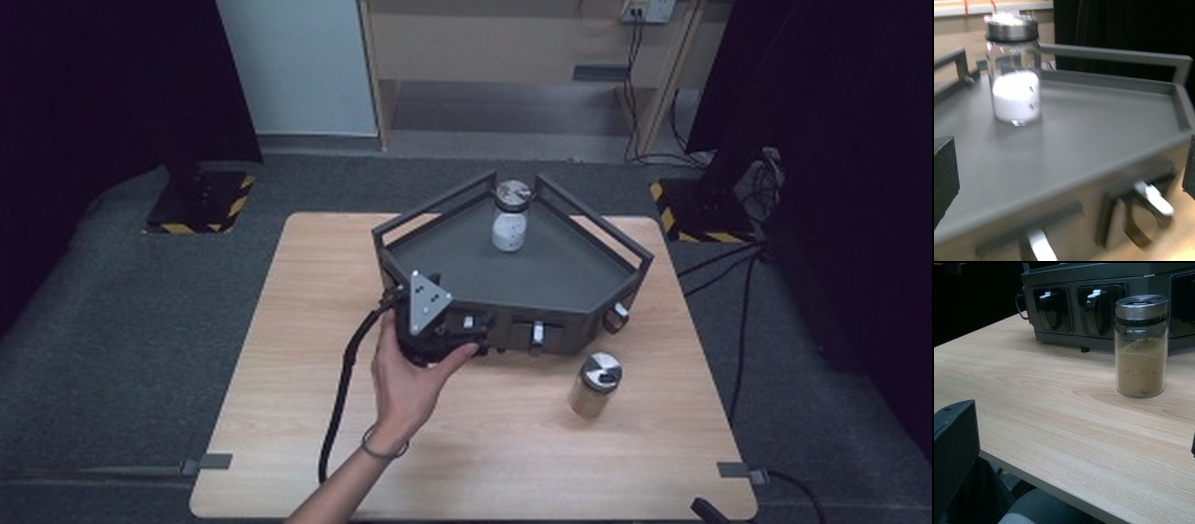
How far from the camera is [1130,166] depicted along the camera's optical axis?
0.203 meters

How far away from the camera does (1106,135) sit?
0.283 meters

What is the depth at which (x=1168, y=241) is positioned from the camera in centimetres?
28.0

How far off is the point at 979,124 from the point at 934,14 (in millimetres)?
1374

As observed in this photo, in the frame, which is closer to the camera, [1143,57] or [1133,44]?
[1143,57]

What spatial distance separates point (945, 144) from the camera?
8.1cm

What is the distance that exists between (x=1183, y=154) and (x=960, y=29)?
5.192 feet

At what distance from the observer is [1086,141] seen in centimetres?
27.3

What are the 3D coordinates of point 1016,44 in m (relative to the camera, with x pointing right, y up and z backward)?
(-0.052, 0.094, -0.262)

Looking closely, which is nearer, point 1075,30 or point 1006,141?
point 1006,141

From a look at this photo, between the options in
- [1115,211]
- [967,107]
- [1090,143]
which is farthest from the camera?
[967,107]

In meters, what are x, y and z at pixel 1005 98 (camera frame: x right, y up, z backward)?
(-0.070, 0.038, -0.285)

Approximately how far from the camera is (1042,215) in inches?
6.96

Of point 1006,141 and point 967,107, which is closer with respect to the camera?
point 1006,141

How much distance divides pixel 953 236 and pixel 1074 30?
4.725 ft

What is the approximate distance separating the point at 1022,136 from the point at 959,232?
148mm

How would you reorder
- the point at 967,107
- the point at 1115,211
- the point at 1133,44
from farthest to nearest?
the point at 1133,44, the point at 967,107, the point at 1115,211

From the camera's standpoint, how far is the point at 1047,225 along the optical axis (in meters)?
0.179

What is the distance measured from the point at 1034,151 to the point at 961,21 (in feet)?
4.938

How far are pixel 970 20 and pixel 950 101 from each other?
4.517 feet

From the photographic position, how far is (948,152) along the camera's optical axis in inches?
3.29

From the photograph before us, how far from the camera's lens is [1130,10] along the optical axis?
1.235 metres

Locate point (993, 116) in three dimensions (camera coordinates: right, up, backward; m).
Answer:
(-0.094, 0.018, -0.316)
